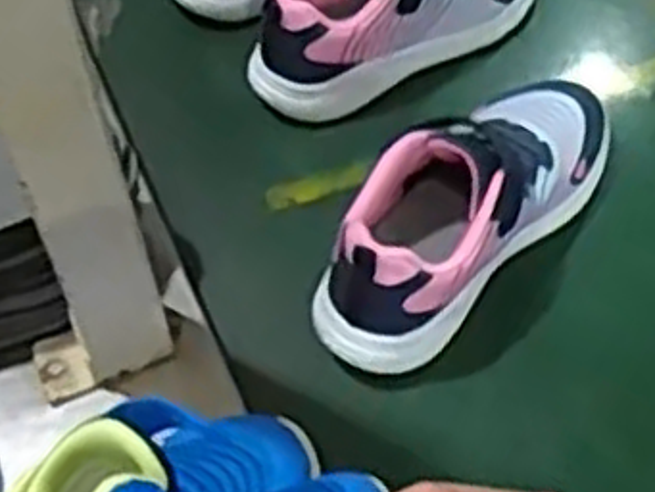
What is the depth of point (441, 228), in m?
0.658
